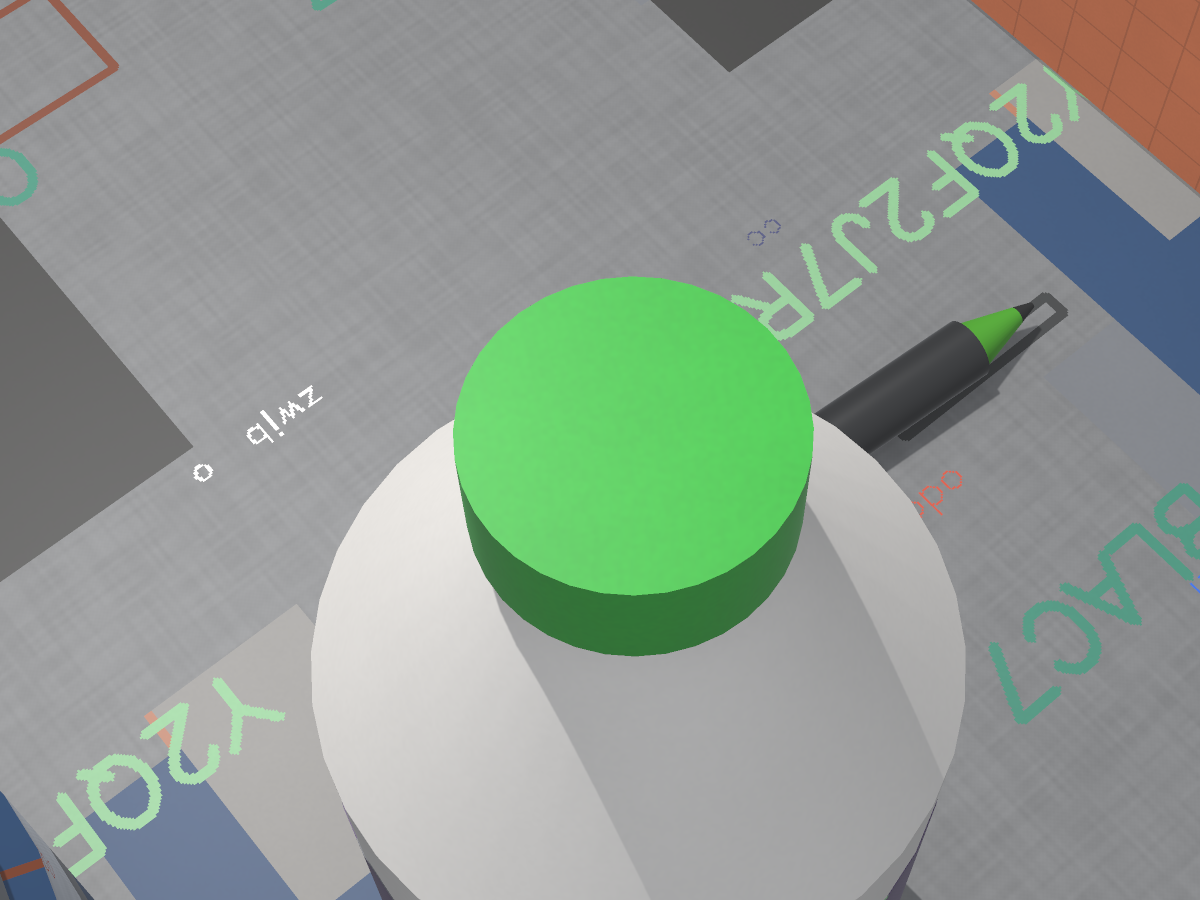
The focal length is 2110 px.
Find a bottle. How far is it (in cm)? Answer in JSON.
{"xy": [638, 628], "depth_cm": 17.4}
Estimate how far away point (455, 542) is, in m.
0.195
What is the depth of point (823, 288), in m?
0.367
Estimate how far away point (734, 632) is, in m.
0.186
